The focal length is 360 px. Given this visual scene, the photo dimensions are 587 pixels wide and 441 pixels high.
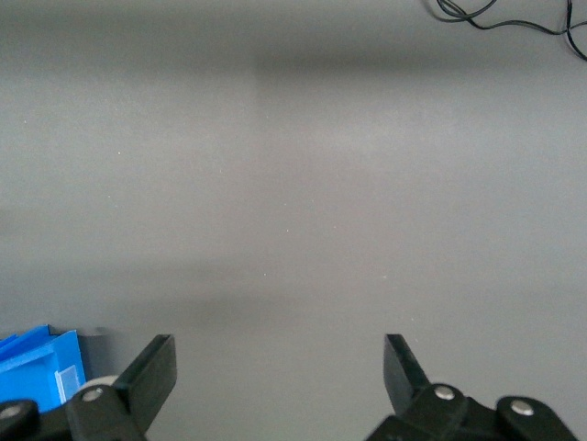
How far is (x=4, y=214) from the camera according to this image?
0.559 m

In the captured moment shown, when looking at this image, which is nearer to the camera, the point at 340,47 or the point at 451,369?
the point at 340,47

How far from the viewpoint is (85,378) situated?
0.590 meters

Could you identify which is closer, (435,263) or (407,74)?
(407,74)

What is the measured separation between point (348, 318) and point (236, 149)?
32.2 cm

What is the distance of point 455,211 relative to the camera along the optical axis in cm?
55.1

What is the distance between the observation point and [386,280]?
56.7cm

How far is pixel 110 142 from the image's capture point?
0.541 metres

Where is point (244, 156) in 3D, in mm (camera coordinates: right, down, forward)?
(-78, -99, 542)

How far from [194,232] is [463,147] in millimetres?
435

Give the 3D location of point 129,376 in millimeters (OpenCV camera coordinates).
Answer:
(-55, 51, 117)

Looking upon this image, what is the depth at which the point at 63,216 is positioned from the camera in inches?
21.97

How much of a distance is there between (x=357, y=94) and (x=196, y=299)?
0.406m

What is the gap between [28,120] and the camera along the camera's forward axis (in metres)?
0.538

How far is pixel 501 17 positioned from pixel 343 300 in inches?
18.99

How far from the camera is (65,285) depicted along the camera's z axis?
573 millimetres
